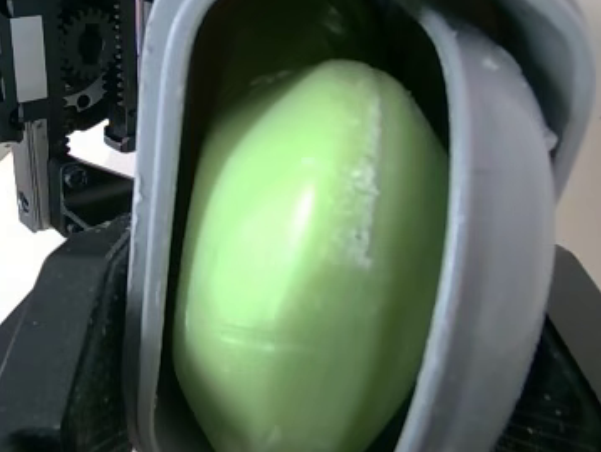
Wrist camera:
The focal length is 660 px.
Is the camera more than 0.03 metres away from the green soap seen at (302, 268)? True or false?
true
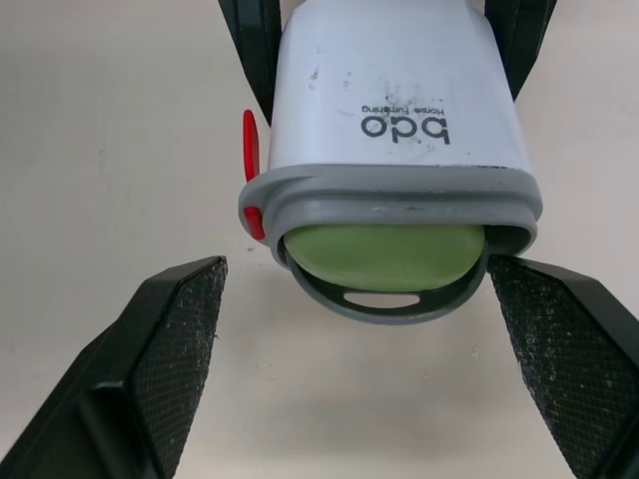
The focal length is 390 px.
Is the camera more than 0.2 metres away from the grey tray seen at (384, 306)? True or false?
false
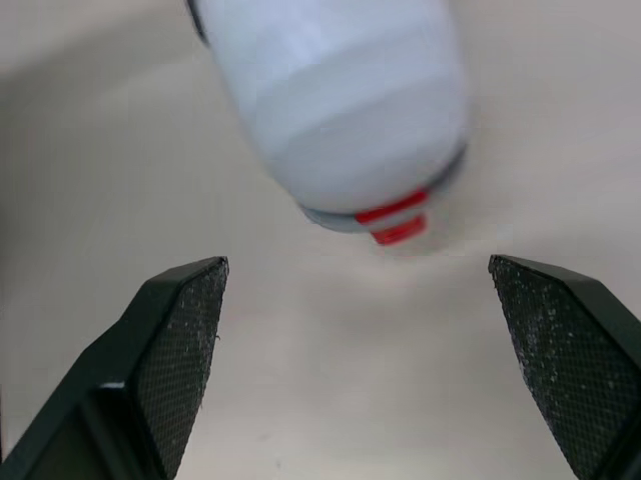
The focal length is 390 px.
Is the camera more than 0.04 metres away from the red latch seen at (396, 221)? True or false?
true
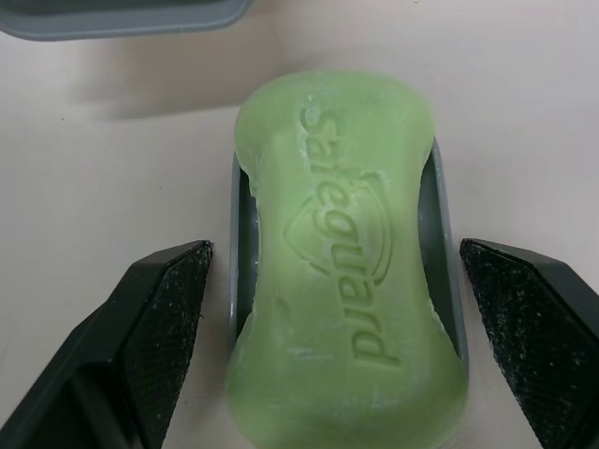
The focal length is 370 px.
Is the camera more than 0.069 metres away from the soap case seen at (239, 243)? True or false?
true
